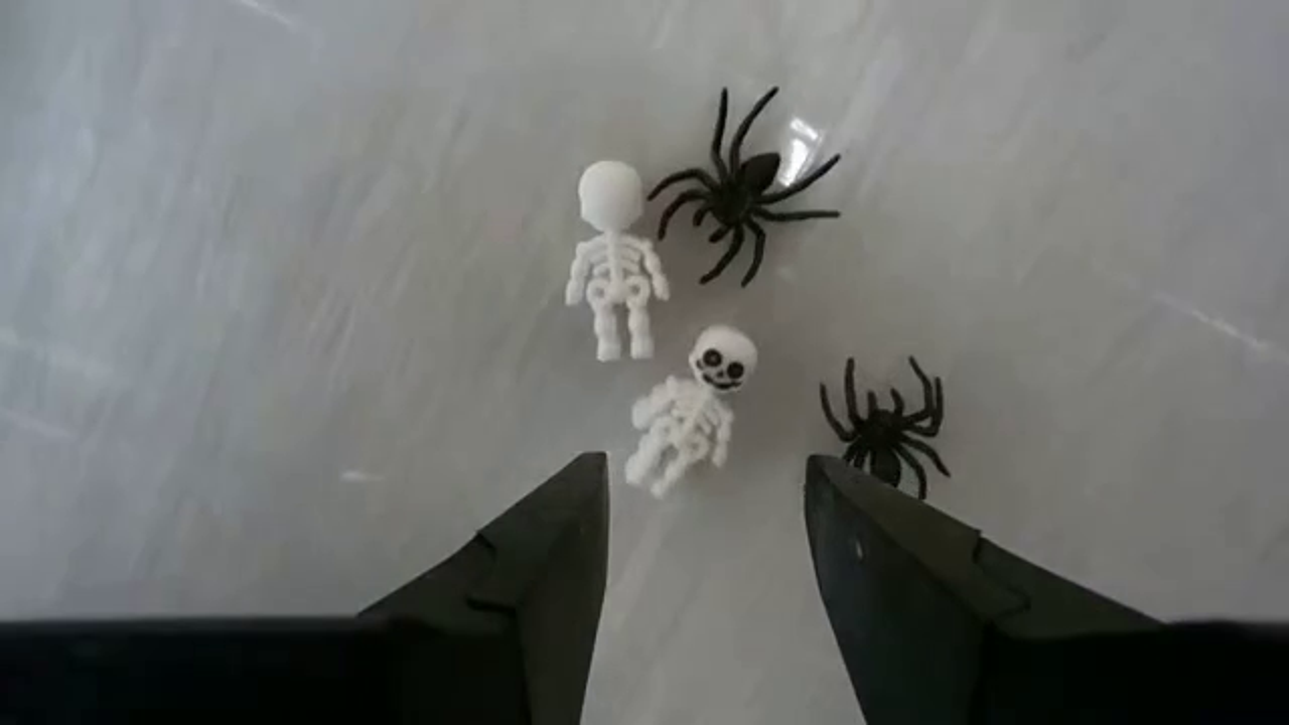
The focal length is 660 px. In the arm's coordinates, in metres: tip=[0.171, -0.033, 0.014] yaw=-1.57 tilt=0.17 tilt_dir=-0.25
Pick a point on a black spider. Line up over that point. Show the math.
Black spider: pixel (732, 198)
Where the gripper would land: (696, 446)
Gap right in the image ≈ 0.006 m
Gap up in the image ≈ 0.048 m
Image right, in the arm's axes = (cos(yaw), sin(yaw)) = (cos(-1.57), sin(-1.57)) = (0.001, -1.000)
Image up, in the arm's axes = (-sin(yaw), cos(yaw)) = (1.000, 0.001)
Move = gap right × image right + gap up × image up = 0.006 × (0.001, -1.000) + 0.048 × (1.000, 0.001) = (0.048, -0.006) m
New position = tip + move = (0.171, -0.033) + (0.048, -0.006) = (0.219, -0.039) m
Distance to move = √(0.048² + (-0.006)²) = 0.048 m
Lined up before the move (within 0.02 m)? 0.048 ≥ 0.02, so no
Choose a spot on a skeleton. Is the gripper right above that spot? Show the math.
Skeleton: pixel (615, 274)
Where the gripper would land: (696, 446)
Gap right in the image ≈ -0.015 m
Gap up in the image ≈ 0.034 m
Image right, in the arm's axes = (cos(yaw), sin(yaw)) = (cos(-1.57), sin(-1.57)) = (0.001, -1.000)
Image up, in the arm's axes = (-sin(yaw), cos(yaw)) = (1.000, 0.001)
Move = gap right × image right + gap up × image up = -0.015 × (0.001, -1.000) + 0.034 × (1.000, 0.001) = (0.034, 0.015) m
New position = tip + move = (0.171, -0.033) + (0.034, 0.015) = (0.205, -0.018) m
Distance to move = √(0.034² + 0.015²) = 0.037 m
Lined up (within 0.02 m)? 0.037 ≥ 0.02, so no
